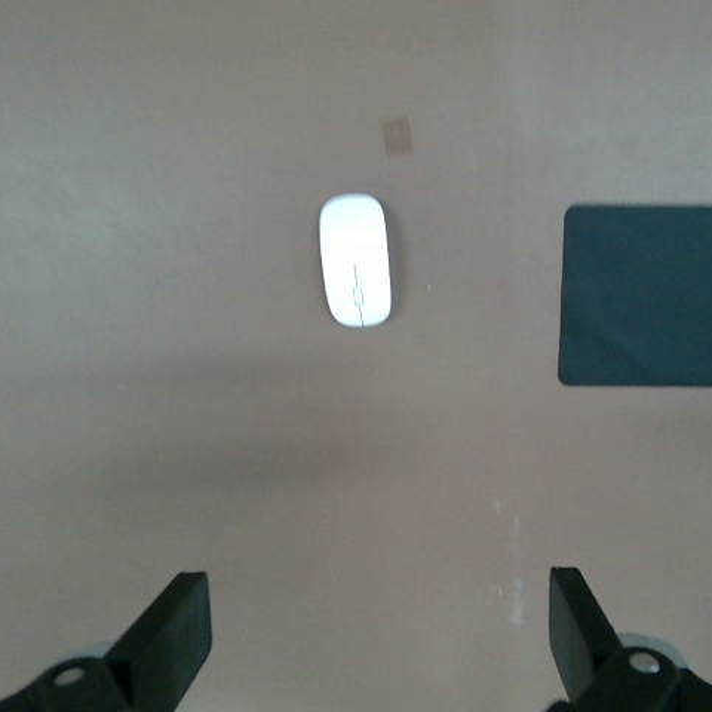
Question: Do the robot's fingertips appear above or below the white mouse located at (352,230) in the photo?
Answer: The robot's fingertips appear below the white mouse located at (352,230) in the photo.

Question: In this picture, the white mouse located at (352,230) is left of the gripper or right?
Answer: Left, as far as I can tell.

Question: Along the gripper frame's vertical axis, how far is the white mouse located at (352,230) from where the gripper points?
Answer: Shift 14.6 centimetres up.

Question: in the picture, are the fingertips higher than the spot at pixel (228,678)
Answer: Yes.

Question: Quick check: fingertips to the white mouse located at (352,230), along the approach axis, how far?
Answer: Approx. 34.5 centimetres.

